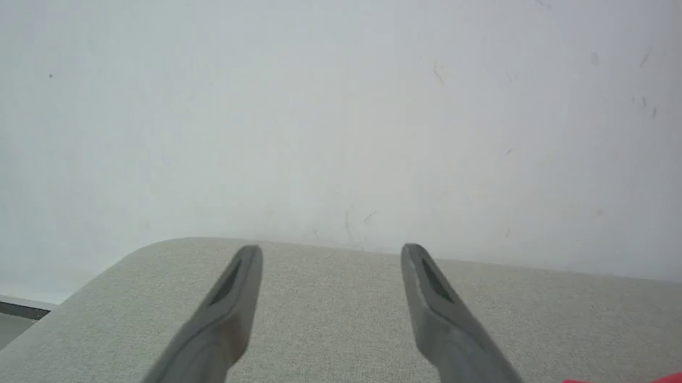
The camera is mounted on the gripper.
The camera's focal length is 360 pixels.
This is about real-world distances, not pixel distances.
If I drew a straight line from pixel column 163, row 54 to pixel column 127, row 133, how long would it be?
Around 6.2 in, point to point.
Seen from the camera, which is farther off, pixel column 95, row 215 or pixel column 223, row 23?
Pixel column 95, row 215 is further away.
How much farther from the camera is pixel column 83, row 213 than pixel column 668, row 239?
I'd say 7.2 in.
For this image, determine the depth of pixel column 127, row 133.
It's roughly 24.8 in from the lens.
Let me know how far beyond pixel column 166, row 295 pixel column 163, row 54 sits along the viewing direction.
7.8 in more distance.
